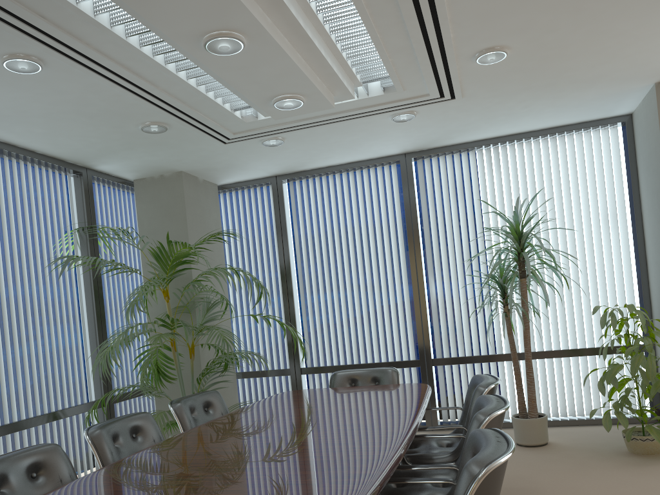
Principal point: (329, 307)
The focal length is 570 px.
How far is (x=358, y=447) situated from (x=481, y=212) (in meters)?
4.02

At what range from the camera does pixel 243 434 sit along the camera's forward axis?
331 centimetres

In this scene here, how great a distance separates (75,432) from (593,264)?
5.29m

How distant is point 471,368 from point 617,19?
142 inches

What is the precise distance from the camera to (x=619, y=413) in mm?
4597

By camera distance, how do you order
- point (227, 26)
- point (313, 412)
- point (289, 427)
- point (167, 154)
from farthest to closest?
point (167, 154)
point (313, 412)
point (289, 427)
point (227, 26)

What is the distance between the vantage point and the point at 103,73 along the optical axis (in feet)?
11.6

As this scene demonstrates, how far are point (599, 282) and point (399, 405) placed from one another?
10.5 feet

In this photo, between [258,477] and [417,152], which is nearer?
[258,477]

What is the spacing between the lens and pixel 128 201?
6.41 meters

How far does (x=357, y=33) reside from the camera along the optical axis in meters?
3.46

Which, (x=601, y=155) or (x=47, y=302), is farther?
(x=601, y=155)

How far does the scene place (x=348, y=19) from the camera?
3.22 meters

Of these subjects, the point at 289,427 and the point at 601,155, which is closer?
the point at 289,427

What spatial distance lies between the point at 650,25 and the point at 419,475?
3212 millimetres

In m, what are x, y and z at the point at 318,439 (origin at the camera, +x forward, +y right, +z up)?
(2.97, -0.06, -0.69)

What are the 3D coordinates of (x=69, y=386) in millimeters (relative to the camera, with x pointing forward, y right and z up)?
(5271, -2418, -727)

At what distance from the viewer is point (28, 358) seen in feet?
15.9

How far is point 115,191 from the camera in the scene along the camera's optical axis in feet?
20.3

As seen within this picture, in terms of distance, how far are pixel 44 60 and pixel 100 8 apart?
0.66 metres

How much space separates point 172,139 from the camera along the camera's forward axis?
16.3 feet

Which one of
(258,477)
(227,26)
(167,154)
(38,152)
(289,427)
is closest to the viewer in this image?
(258,477)

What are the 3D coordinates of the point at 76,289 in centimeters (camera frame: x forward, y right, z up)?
(548, -245, 18)
